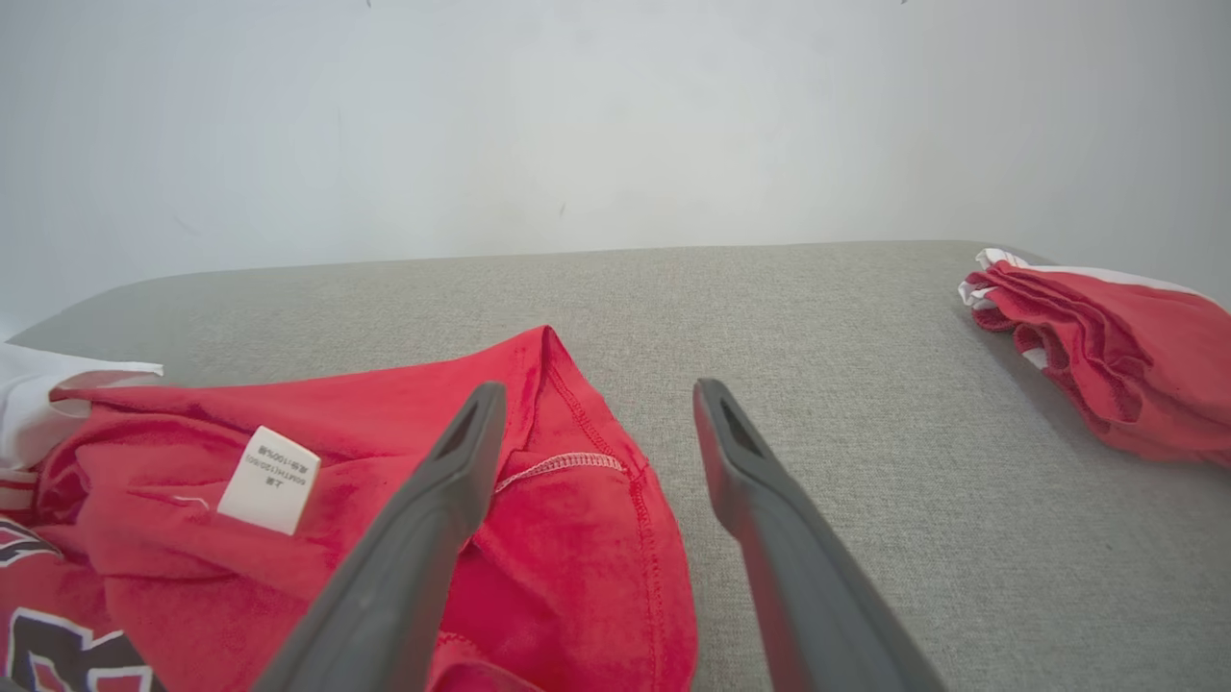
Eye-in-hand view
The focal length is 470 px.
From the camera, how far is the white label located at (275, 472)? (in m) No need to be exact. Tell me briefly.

The white label located at (275, 472) appears at a camera distance of 0.16m.

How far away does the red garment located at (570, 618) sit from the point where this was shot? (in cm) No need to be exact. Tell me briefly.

The red garment located at (570, 618) has a depth from the camera of 16cm.

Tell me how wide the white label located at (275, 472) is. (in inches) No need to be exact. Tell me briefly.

Edge to edge, the white label located at (275, 472) spans 1in.

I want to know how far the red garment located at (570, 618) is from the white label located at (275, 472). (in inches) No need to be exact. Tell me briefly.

From the red garment located at (570, 618) to the white label located at (275, 472) it is 4in.

